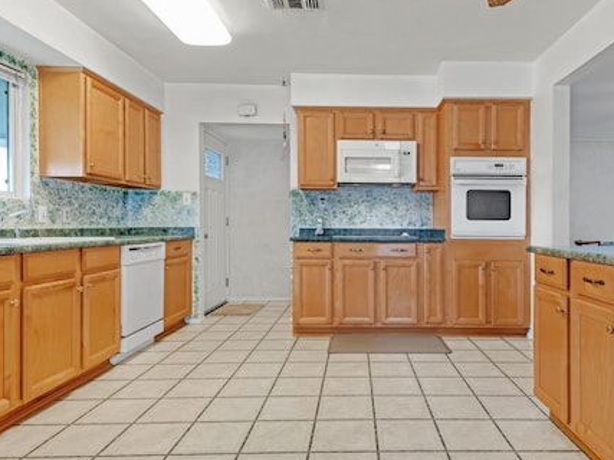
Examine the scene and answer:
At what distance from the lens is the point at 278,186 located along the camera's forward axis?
5642mm

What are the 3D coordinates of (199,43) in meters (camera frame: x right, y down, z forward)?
(-0.80, -1.42, 3.25)

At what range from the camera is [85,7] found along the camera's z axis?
298cm

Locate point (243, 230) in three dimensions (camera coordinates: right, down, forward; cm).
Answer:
(-81, 0, 573)

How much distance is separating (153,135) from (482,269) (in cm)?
348

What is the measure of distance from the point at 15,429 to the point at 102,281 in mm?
970

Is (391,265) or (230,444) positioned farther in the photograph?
(391,265)

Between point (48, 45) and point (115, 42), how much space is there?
73 centimetres

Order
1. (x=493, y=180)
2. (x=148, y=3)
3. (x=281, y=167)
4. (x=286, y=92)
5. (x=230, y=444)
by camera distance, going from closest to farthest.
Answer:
(x=230, y=444), (x=148, y=3), (x=493, y=180), (x=286, y=92), (x=281, y=167)

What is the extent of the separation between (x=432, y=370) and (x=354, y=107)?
2.51 m

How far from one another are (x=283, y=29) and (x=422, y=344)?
2739 millimetres

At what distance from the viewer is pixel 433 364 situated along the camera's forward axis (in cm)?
292

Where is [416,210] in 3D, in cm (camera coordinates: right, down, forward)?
(117, -21, 421)

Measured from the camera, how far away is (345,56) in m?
3.53

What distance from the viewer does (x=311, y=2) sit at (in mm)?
2679

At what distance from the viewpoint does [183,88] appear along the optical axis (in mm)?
4529

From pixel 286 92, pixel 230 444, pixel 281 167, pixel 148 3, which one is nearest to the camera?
pixel 230 444

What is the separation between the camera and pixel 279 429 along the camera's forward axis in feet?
6.88

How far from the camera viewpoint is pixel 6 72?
316 centimetres

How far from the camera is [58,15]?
2965 mm

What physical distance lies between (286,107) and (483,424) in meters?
3.51

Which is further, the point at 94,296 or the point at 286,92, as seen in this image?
the point at 286,92

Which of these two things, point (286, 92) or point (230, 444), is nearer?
point (230, 444)
